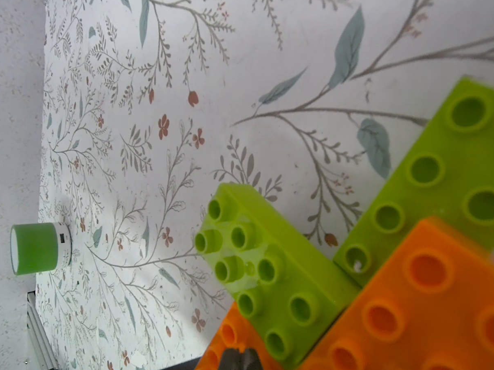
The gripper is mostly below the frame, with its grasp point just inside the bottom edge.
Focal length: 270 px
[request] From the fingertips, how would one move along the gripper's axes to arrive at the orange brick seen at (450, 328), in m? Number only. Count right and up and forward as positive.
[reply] (0.046, 0.039, -0.019)
